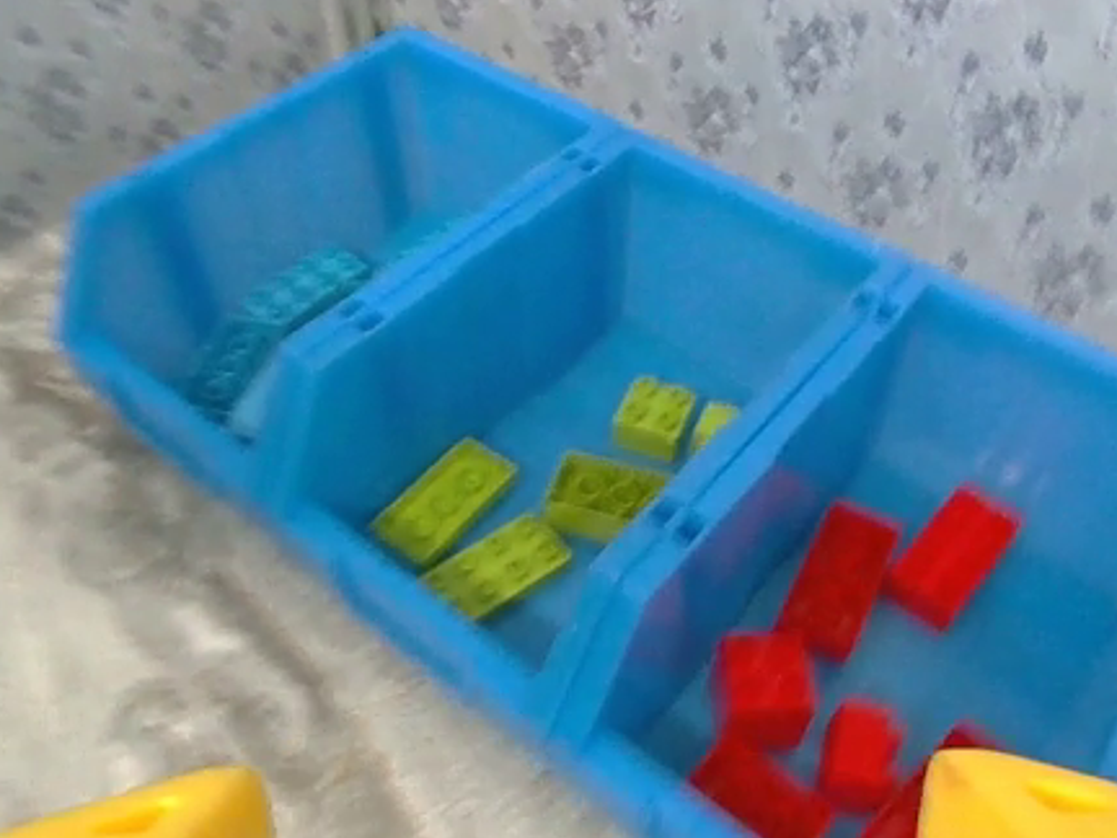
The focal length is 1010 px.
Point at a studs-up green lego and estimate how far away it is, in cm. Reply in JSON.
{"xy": [497, 567], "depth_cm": 43.7}
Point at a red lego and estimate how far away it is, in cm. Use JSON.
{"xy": [970, 534], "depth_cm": 44.0}
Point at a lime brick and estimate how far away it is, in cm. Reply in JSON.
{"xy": [453, 495], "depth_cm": 46.0}
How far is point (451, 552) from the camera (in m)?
0.452
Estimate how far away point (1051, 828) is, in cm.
7.3
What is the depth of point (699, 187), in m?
0.460
